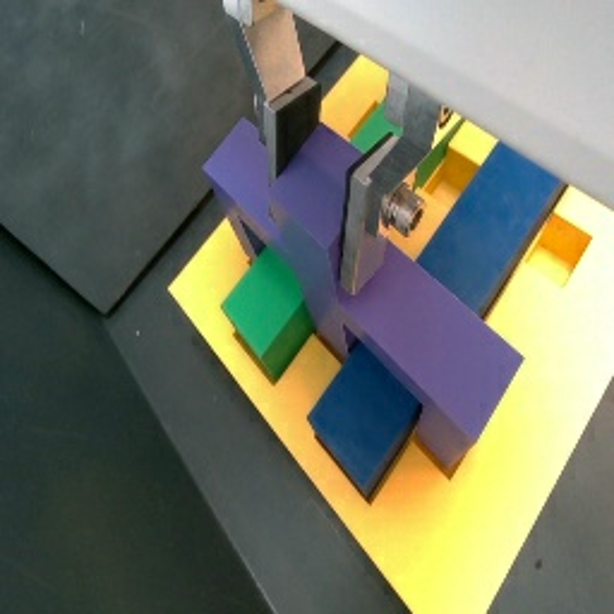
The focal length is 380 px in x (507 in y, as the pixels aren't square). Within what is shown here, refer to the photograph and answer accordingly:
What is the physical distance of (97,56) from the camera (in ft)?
1.013

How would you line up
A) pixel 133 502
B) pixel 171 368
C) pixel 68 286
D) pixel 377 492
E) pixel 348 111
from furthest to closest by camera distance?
pixel 68 286
pixel 171 368
pixel 348 111
pixel 133 502
pixel 377 492

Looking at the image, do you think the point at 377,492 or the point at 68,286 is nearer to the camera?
the point at 377,492

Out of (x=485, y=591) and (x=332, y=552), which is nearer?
(x=485, y=591)

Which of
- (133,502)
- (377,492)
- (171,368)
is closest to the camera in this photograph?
(377,492)

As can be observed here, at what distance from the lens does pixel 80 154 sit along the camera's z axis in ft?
1.020

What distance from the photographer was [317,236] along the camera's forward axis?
14.5cm

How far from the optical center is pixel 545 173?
19.9cm

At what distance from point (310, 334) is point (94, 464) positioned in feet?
0.449

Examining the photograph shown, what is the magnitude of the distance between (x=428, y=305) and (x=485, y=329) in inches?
0.96

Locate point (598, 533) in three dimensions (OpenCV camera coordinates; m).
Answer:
(0.165, 0.093, 0.206)

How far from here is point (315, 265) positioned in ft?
0.534

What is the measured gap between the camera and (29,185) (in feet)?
0.987

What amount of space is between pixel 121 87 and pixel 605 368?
37.0cm

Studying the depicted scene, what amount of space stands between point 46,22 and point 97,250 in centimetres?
13.7

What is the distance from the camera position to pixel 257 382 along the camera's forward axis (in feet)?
0.735

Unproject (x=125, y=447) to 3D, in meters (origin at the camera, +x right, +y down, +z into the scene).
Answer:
(-0.113, 0.067, 0.242)

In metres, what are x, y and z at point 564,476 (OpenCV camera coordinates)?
(0.156, 0.073, 0.218)

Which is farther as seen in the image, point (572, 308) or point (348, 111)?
point (348, 111)

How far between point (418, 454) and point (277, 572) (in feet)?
0.364

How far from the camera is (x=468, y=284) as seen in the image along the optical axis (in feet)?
0.615

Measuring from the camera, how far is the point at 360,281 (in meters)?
0.157

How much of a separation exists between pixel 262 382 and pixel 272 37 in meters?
0.139
